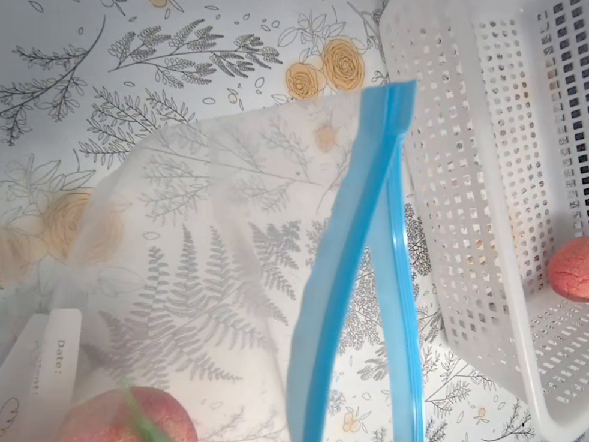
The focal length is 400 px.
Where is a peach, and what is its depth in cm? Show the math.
Location: (588, 266)
Edge pixels: (587, 235), (587, 301)
Size in pixels = 301 − 235 = 66 px
Physical size ≈ 6.0 cm
Distance = focal length × physical size / size in pixels = 400 × 6.0 / 66 = 36.4 cm
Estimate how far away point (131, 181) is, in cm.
23.7
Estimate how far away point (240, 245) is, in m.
0.267
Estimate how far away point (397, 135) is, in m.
0.091
